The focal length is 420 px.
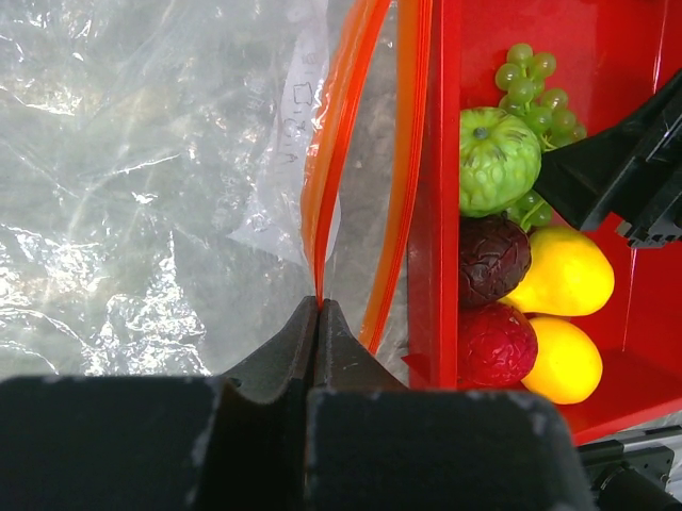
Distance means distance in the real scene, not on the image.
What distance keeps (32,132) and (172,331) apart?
14.4 centimetres

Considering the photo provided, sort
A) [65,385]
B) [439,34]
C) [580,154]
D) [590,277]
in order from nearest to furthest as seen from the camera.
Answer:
1. [65,385]
2. [439,34]
3. [580,154]
4. [590,277]

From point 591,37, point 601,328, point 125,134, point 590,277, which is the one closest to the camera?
point 125,134

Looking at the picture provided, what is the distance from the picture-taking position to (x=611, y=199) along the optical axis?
25.0 cm

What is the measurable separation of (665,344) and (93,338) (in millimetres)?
493

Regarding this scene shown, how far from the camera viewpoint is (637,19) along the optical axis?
13.97 inches

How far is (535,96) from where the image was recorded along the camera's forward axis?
30.8 cm

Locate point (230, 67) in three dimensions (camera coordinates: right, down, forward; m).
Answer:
(-0.068, -0.120, 0.261)

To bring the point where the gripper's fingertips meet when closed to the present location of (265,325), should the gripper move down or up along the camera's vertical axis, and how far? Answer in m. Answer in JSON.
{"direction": "down", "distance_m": 0.031}

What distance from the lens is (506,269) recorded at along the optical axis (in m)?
0.285

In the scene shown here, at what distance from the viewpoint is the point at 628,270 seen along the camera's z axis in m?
0.416

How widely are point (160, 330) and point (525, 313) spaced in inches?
11.41

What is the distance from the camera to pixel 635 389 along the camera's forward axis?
37.7 cm

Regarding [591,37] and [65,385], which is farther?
[591,37]

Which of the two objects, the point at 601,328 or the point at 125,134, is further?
the point at 601,328

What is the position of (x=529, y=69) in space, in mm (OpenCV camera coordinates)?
(139, -138, 303)

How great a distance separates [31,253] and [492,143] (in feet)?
0.941

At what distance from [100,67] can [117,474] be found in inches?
10.74

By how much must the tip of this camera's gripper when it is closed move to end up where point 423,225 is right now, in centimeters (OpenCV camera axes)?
(6.3, -4.0, 13.6)

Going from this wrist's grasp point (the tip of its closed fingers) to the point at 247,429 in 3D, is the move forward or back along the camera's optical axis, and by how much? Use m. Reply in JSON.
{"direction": "back", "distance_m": 0.104}

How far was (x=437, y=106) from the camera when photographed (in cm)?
23.4

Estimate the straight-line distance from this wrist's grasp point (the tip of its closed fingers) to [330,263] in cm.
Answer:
16.3

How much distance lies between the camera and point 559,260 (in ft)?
1.019

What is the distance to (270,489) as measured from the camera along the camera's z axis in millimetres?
60

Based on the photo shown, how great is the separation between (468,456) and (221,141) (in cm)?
26.9

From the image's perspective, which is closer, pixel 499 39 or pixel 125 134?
pixel 125 134

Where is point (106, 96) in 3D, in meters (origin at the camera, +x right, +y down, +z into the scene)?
(-0.137, -0.095, 0.242)
